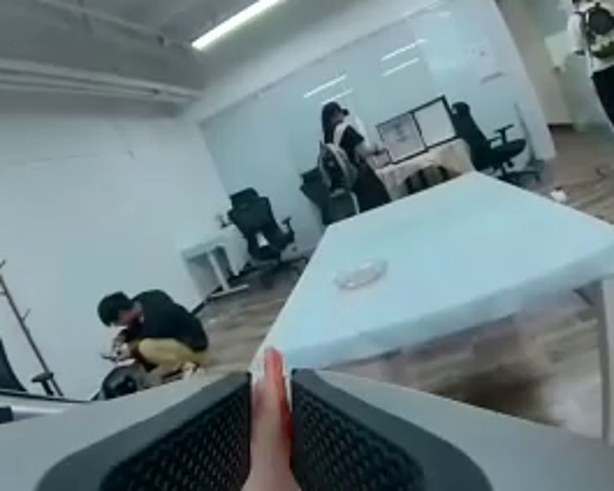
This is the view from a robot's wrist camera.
Of the shrimp at (274, 475) and the table at (471, 242), the one sitting further away is the table.
The distance between the lens and the plate at (360, 279) is 0.95 m.
distance from the shrimp at (274, 475) to the plate at (360, 279) is roughly 0.86 m
